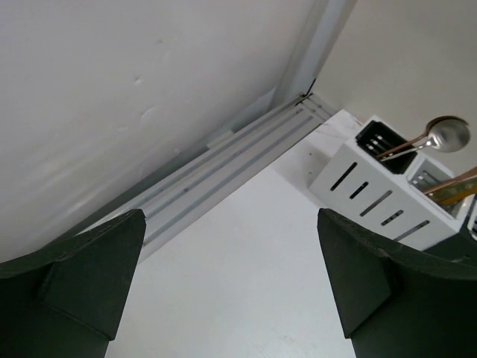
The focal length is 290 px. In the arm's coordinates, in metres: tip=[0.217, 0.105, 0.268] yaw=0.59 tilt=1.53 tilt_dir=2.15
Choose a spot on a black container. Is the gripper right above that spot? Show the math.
Black container: pixel (376, 138)
Spot straight below the gripper: (183, 321)
Offset right in the picture ≈ 0.277 m
Offset up in the picture ≈ 0.268 m
Picture right, in the arm's axes = (cos(yaw), sin(yaw)) = (cos(0.59), sin(0.59)) = (0.831, 0.556)
Picture up, in the arm's axes = (-sin(yaw), cos(yaw)) = (-0.556, 0.831)
Move = offset right × picture right + offset up × picture up = 0.277 × (0.831, 0.556) + 0.268 × (-0.556, 0.831) = (0.081, 0.377) m
Target = tip + move = (0.217, 0.105) + (0.081, 0.377) = (0.298, 0.482) m
Length of the move = √(0.081² + 0.377²) = 0.386 m
Lined up (within 0.02 m)? 0.386 ≥ 0.02, so no
